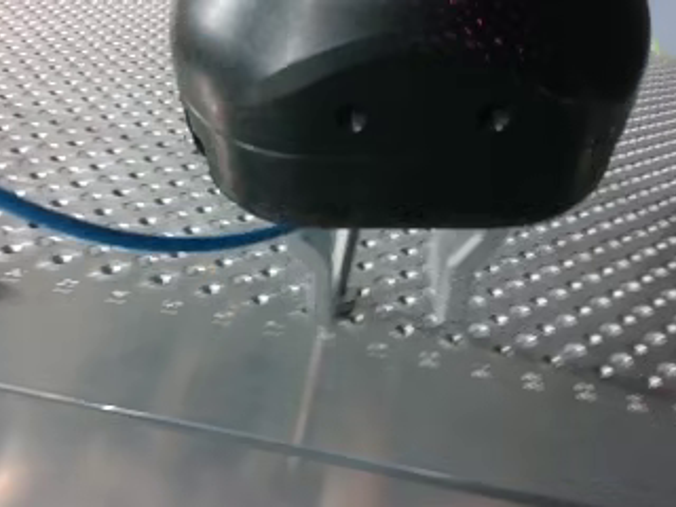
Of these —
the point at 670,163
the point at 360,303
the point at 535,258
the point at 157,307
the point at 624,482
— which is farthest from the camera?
the point at 670,163

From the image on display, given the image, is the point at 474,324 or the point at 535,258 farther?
the point at 535,258

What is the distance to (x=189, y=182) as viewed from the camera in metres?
0.326

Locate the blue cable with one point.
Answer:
[41, 214]

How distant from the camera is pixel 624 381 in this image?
0.831ft

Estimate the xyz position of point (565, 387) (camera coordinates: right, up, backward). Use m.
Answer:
(0.086, -0.051, -0.244)

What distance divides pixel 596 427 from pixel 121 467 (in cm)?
16.1

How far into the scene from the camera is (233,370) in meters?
0.221

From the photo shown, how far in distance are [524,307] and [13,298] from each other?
0.678ft

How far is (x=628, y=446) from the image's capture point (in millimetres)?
224

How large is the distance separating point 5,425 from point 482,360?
0.165m

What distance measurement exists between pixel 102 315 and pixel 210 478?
0.081 m

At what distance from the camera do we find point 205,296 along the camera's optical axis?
25.1 centimetres

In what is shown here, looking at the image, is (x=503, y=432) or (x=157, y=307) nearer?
(x=503, y=432)

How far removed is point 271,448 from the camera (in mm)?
195

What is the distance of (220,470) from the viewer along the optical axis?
0.185 meters

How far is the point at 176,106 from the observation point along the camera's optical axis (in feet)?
1.330

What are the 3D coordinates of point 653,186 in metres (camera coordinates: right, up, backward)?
(0.210, 0.044, -0.431)
